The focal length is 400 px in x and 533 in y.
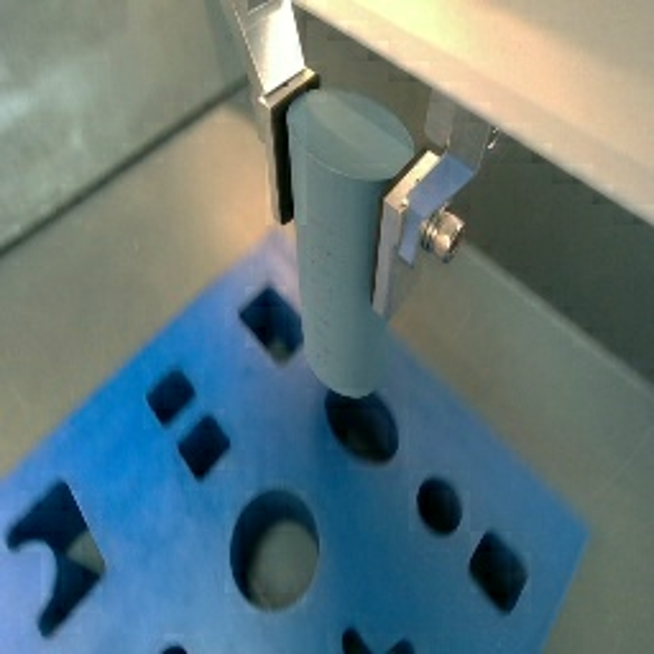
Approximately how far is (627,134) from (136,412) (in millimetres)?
228

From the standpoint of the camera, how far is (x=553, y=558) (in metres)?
0.186

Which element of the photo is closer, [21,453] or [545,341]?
[21,453]

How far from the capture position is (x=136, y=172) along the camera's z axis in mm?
392

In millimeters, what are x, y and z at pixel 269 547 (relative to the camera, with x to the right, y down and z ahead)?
(-29, 97, 232)

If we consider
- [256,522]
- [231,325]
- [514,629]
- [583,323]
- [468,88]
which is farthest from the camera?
[583,323]

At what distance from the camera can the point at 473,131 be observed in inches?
3.82

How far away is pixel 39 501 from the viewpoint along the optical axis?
0.668ft

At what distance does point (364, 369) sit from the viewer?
0.540ft

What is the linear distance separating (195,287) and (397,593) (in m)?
0.231

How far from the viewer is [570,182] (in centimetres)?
26.0

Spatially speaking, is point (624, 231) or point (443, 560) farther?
point (624, 231)

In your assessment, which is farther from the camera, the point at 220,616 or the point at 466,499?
the point at 466,499

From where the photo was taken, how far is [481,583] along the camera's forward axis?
8.66 inches

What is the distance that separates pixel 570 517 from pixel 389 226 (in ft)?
0.532

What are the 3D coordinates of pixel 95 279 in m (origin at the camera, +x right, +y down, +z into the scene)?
(-0.188, -0.030, 0.332)

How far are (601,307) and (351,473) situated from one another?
0.683ft

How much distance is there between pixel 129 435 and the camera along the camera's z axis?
0.216m

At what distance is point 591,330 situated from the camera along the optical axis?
11.46 inches

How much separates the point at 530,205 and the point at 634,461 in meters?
0.144

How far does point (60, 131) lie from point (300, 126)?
0.351 meters

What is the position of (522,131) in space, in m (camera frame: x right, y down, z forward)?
(0.037, -0.027, 0.072)

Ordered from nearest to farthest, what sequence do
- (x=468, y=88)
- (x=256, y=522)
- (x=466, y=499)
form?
(x=468, y=88) < (x=466, y=499) < (x=256, y=522)
